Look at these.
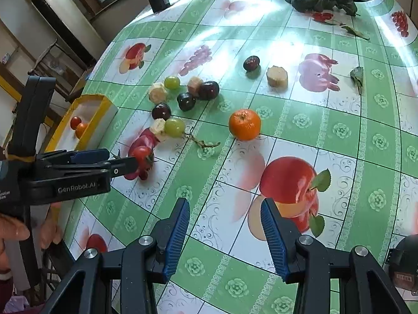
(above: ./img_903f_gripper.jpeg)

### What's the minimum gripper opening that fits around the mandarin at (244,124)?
It's about 4 centimetres across.

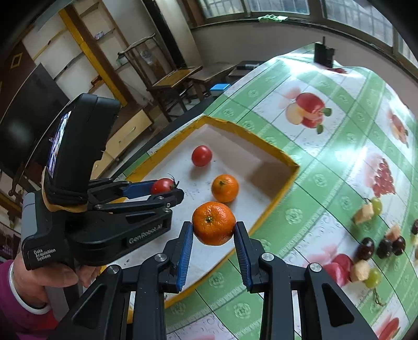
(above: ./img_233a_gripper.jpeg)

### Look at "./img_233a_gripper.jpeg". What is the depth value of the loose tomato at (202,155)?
It's roughly 23 centimetres from the lens.

